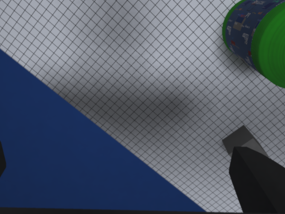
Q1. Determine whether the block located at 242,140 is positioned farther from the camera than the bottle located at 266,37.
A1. yes

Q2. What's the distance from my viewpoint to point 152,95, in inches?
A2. 12.8

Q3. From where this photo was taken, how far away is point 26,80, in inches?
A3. 45.2

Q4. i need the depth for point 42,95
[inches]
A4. 46.1

